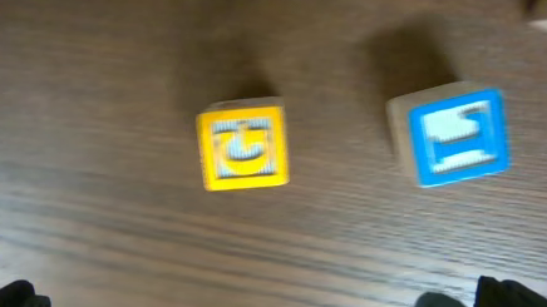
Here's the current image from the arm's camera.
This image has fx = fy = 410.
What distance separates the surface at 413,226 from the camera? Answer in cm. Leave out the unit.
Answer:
18.9
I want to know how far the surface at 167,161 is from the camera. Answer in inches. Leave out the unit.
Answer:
7.3
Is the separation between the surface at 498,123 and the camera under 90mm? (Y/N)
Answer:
N
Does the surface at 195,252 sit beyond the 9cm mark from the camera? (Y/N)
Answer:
Y
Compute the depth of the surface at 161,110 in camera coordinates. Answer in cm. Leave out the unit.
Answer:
17.9
